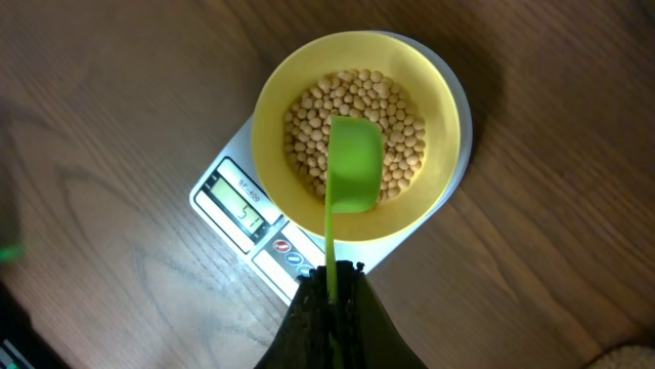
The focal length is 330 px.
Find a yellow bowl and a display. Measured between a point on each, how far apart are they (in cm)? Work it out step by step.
Yellow bowl: at (346, 50), depth ~ 19.7 cm
Display: at (232, 201), depth ~ 27.9 cm
Gap in the image plane ~ 13.0 cm
Depth gap = 27.9 - 19.7 = 8.2 cm
Total distance = sqrt(gap in the image plane**2 + depth gap**2) = sqrt(13.0**2 + 8.2**2) = 15.4 cm
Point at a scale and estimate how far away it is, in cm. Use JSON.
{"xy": [278, 250], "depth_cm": 27.6}
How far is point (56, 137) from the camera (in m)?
0.33
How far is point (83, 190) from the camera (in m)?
0.33
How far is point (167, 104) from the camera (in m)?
0.30
